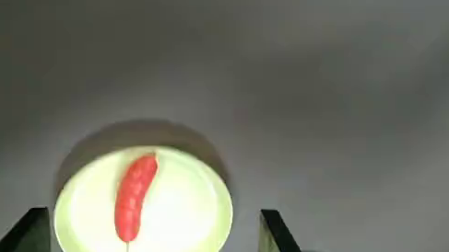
Query: Find the true width of the small red-orange sausage. (Unit: inches)
Result: roughly 1.2 in
Query: If you stretched a string from the round pale-yellow plate near column 193, row 219 straight to the small red-orange sausage near column 135, row 198, how long would it be? (Unit: inches)
Result: Looks like 3.2 in.
Query: In this picture, how far from the camera is the small red-orange sausage? (Unit: inches)
Result: I'd say 14.6 in.
